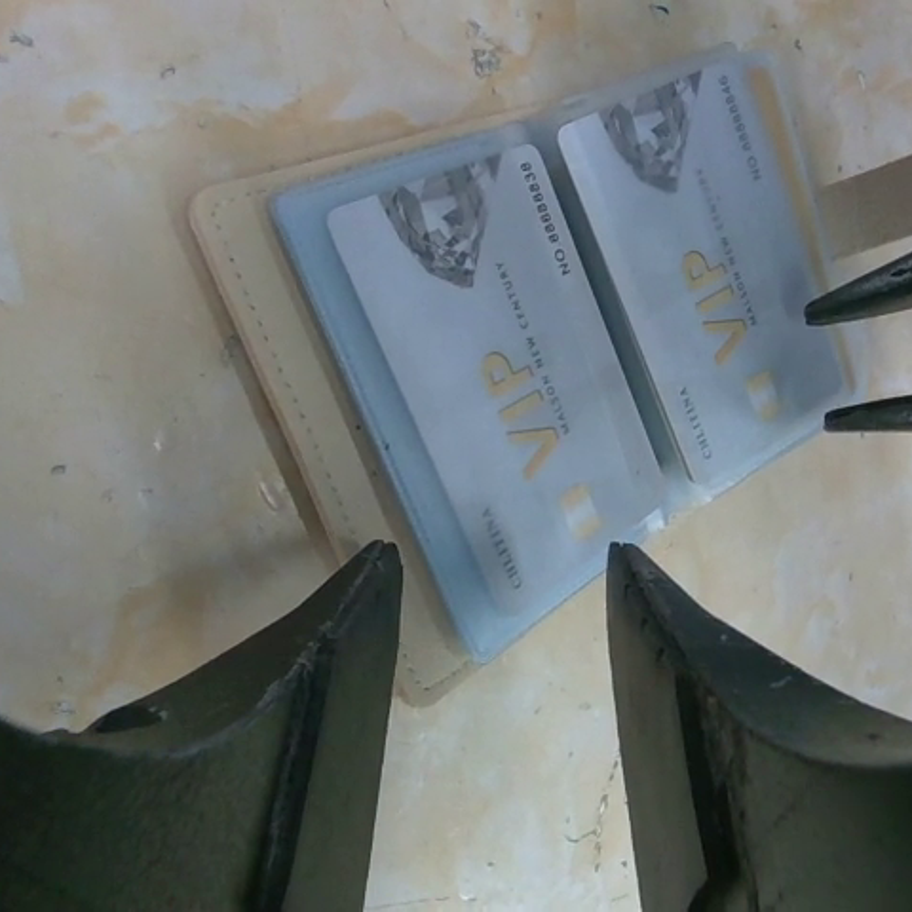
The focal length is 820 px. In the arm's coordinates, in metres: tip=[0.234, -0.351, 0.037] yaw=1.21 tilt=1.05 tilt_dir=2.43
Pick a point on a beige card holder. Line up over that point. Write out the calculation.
Beige card holder: pixel (899, 200)
Going straight down, the gripper lands at: (465, 559)
Gap right in the picture ~ 0.127 m
Gap up in the picture ~ 0.097 m
Picture right, in the arm's axes = (cos(yaw), sin(yaw)) = (cos(1.21), sin(1.21)) = (0.353, 0.936)
Picture up, in the arm's axes = (-sin(yaw), cos(yaw)) = (-0.936, 0.353)
Move = gap right * picture right + gap up * picture up = 0.127 * (0.353, 0.936) + 0.097 * (-0.936, 0.353) = (-0.046, 0.153) m
Target = tip + move = (0.234, -0.351) + (-0.046, 0.153) = (0.188, -0.198) m
Length of the move = sqrt((-0.046)**2 + 0.153**2) = 0.160 m
Lined up before the move (within 0.02 m)? 0.160 >= 0.02, so no
